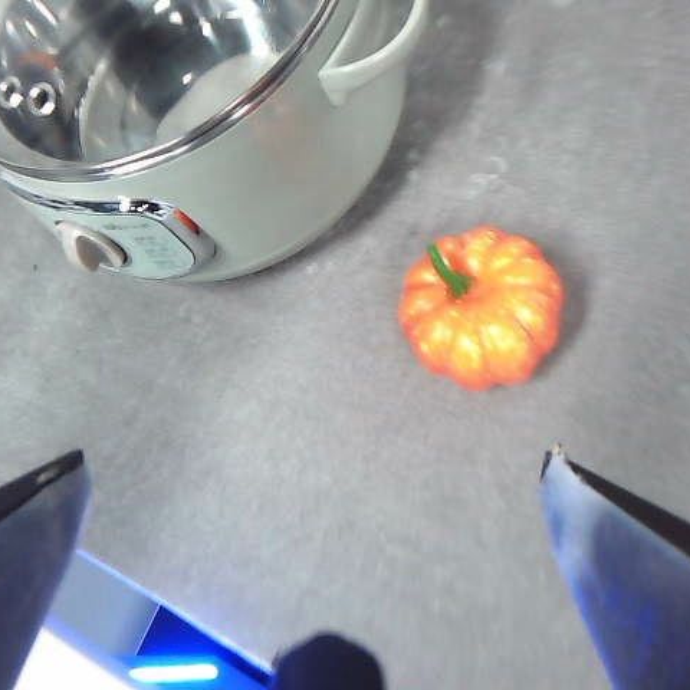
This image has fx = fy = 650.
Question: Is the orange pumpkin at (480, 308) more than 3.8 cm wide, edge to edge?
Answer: yes

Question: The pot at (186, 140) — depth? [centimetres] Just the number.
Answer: 28.9

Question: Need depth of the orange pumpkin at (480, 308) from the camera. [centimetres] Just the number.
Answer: 31.4

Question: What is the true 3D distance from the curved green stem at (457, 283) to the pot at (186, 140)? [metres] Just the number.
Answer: 0.143

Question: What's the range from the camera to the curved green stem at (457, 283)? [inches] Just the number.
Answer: 12.4

